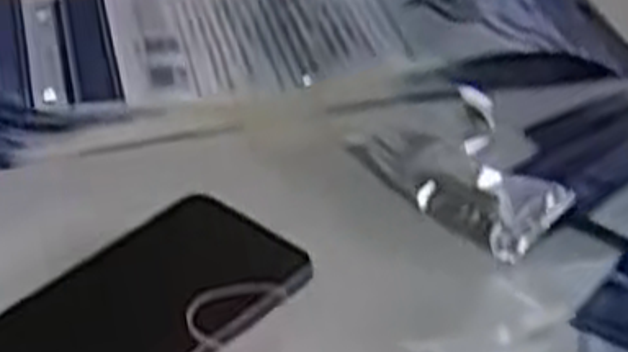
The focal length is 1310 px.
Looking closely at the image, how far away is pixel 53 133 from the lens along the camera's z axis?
64.6cm

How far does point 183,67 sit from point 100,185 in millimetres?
107

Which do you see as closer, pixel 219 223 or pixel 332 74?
pixel 219 223

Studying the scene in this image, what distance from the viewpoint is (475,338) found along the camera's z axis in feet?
1.72

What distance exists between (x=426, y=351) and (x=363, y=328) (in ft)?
0.14

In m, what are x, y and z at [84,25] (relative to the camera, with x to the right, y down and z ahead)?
(-0.116, -0.076, 0.659)

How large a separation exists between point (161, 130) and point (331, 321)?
0.16 metres

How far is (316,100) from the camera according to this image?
702 mm

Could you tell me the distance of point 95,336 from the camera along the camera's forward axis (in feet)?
1.83

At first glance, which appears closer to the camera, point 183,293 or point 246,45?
point 183,293

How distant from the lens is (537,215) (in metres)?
0.61

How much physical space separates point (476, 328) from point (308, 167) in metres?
0.18

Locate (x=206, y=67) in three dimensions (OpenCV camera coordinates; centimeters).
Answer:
(-6.1, -6.1, 74.1)

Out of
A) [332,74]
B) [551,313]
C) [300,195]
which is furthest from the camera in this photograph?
[332,74]

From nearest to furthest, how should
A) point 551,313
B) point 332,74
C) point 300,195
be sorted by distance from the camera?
point 551,313 < point 300,195 < point 332,74

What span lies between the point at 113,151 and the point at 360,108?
140 mm

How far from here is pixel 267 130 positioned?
0.69 metres

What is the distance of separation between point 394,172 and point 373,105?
0.07m

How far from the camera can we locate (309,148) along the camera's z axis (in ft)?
2.27

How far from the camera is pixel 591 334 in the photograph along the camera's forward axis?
45.9 centimetres

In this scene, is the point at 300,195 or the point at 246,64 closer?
the point at 300,195

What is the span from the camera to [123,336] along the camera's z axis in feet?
1.84

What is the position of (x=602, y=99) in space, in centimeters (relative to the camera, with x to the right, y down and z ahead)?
(15.5, -4.1, 72.3)
